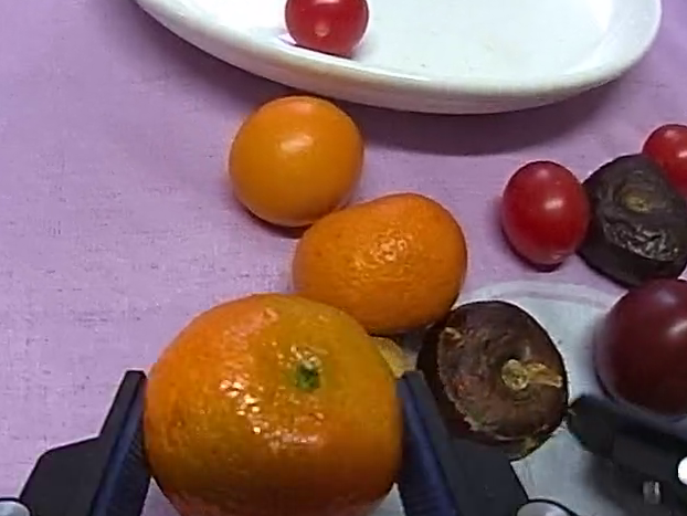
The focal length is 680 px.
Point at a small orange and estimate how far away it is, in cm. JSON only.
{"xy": [271, 401], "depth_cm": 9.9}
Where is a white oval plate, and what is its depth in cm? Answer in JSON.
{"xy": [522, 2], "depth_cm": 28.8}
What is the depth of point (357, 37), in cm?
23.3
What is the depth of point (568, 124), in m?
0.246
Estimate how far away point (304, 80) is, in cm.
21.1
